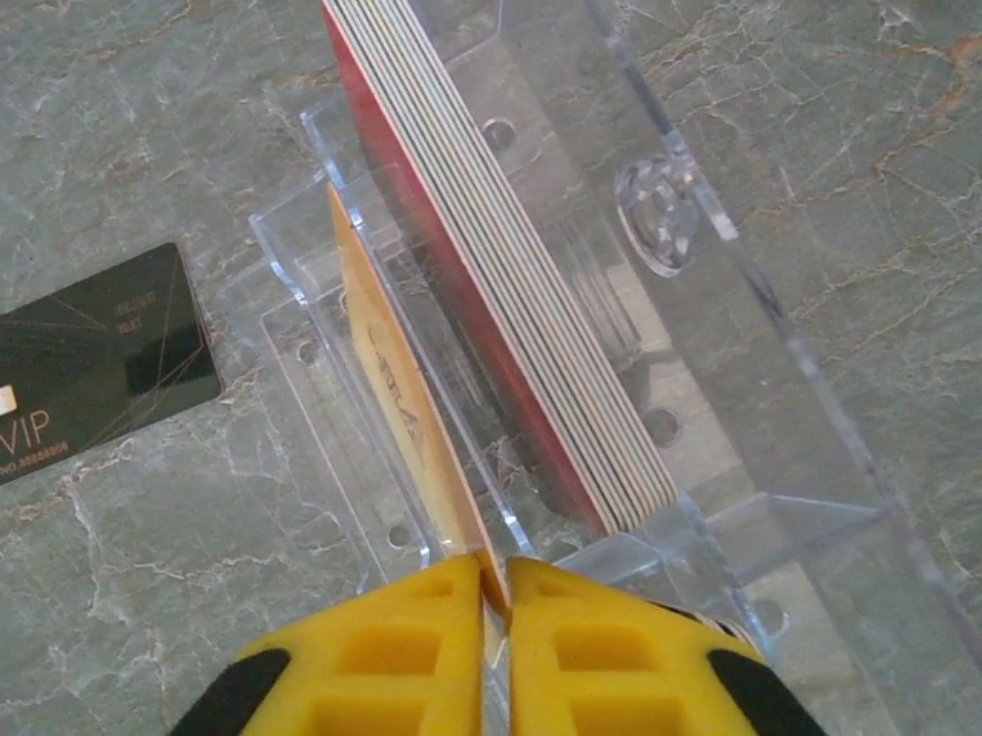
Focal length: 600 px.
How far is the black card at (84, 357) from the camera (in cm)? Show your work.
Physical size ≈ 5.3 cm
Edge pixels: (58, 291), (117, 436)
Size in pixels = √((117 - 58)² + (436 - 291)²) = 157 px
Distance from the camera = focal length · physical size / size in pixels = 600 · 5.3 / 157 = 20.3 cm
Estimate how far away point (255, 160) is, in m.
0.192
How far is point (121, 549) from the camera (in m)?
0.187
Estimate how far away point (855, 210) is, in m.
0.170
